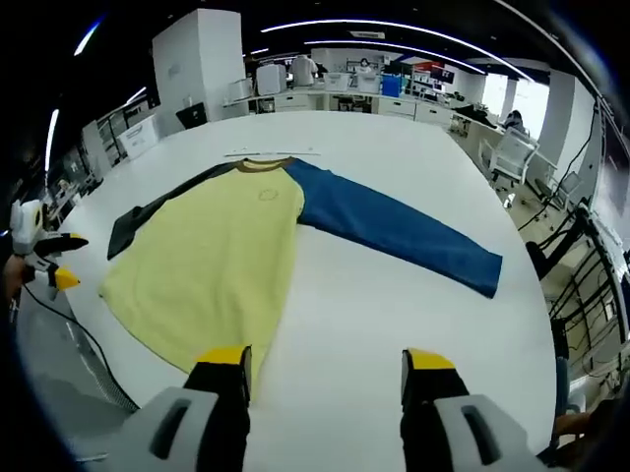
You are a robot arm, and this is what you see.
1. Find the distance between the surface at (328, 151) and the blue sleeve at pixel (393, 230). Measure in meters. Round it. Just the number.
0.30
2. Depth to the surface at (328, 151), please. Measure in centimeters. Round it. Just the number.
47
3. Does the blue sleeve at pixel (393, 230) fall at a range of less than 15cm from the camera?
no
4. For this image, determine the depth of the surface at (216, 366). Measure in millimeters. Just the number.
72
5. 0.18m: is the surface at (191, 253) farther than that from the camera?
yes
